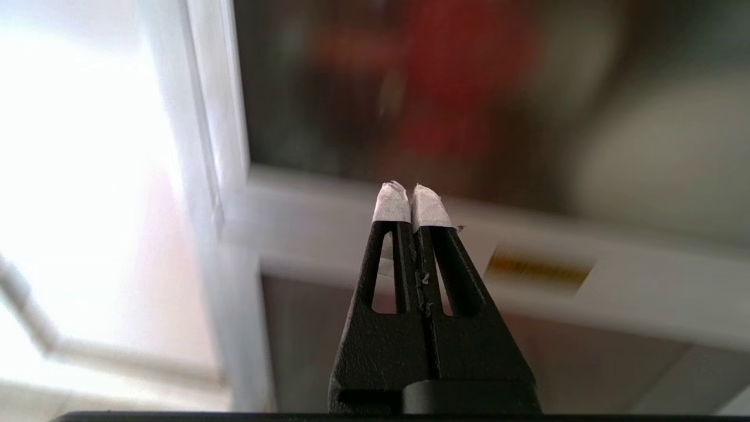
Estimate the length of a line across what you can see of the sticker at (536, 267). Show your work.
Physical size ≈ 9.7 cm
Endpoints: (489, 261), (587, 275)
Size in the image = √((587 − 489)² + (275 − 261)²) = 99 px
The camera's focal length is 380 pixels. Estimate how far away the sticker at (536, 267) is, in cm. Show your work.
Distance from the camera = focal length × physical size / size in the image = 380 × 9.7 / 99 = 37.2 cm
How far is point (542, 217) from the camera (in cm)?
33.9
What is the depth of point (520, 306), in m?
0.401
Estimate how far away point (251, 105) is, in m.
0.302
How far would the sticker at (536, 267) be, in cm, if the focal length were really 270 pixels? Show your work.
Distance from the camera = focal length × physical size / size in the image = 270 × 9.7 / 99 = 26.5 cm
